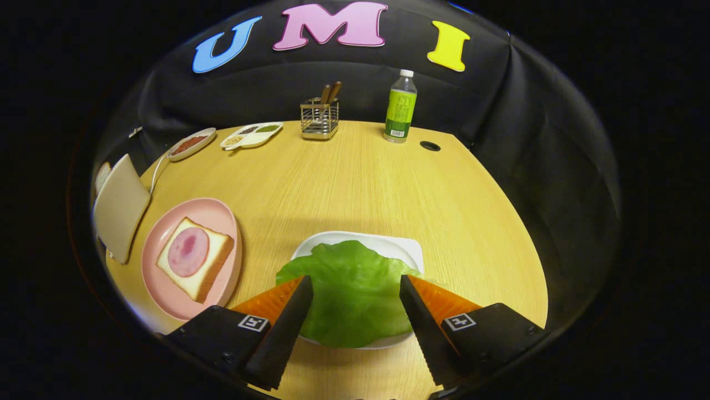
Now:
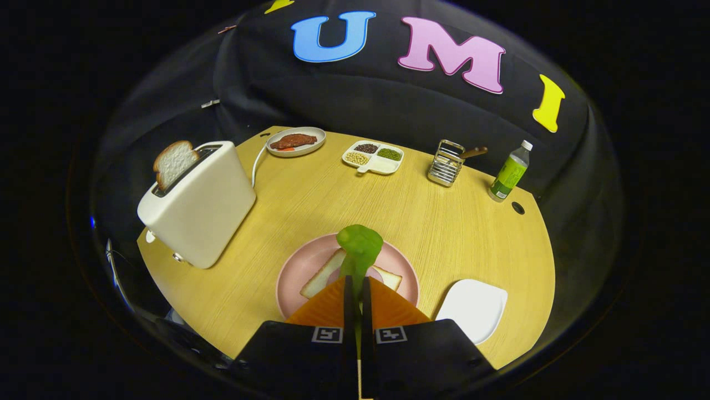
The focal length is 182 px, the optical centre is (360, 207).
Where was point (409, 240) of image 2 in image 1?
[258, 198]
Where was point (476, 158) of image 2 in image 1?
[373, 114]
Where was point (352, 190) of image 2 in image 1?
[221, 168]
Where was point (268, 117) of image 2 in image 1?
[179, 132]
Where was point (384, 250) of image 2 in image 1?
[221, 210]
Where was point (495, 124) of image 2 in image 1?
[383, 73]
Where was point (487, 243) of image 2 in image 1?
[374, 183]
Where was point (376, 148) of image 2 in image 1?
[257, 127]
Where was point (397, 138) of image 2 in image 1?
[284, 115]
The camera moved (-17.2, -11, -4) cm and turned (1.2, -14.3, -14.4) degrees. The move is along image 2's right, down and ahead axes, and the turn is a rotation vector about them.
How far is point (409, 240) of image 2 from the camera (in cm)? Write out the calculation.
Match in image 1: (258, 198)
Lens distortion: too large to triangulate
Depth ~ 32.1 cm
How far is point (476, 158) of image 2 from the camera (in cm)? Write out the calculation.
Match in image 1: (373, 114)
Lens distortion: too large to triangulate
Depth ~ 56.9 cm
